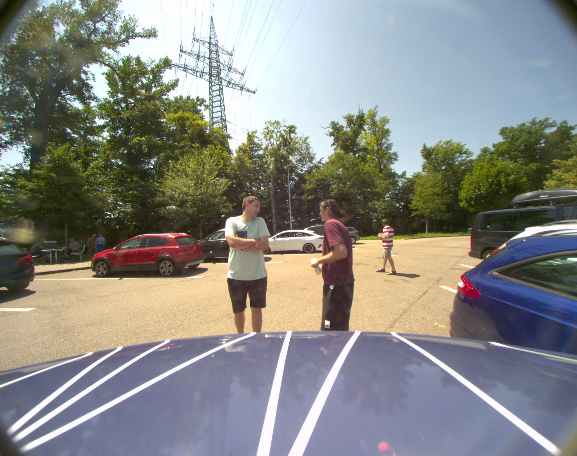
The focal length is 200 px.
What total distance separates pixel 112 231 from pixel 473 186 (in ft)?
131

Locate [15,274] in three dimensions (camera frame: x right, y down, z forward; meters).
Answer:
(-7.05, 1.13, 5.21)

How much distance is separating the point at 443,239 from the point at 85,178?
29483mm

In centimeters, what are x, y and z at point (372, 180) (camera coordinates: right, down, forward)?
(1278, -766, 3123)

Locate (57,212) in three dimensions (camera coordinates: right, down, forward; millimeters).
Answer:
(-13257, -988, 11551)

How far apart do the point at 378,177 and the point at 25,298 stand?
3396cm

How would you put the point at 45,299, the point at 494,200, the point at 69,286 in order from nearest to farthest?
the point at 45,299
the point at 69,286
the point at 494,200

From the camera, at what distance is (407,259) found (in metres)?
9.65

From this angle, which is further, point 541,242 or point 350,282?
point 541,242

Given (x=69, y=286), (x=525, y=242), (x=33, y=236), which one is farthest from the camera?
(x=33, y=236)

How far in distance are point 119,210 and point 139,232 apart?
13.9 feet

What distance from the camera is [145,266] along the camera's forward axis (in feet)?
22.5

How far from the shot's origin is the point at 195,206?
16.1 meters

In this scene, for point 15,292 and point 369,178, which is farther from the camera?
point 369,178

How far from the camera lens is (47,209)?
10.9 metres

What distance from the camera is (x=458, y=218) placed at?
35.9m

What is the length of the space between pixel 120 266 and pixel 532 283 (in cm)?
938

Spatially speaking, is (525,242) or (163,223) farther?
(163,223)

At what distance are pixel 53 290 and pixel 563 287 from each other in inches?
403

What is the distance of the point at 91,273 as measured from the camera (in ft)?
23.3

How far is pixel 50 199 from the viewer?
36.7 ft

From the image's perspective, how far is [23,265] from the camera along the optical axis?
215 inches

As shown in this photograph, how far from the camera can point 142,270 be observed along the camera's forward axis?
6.83 meters
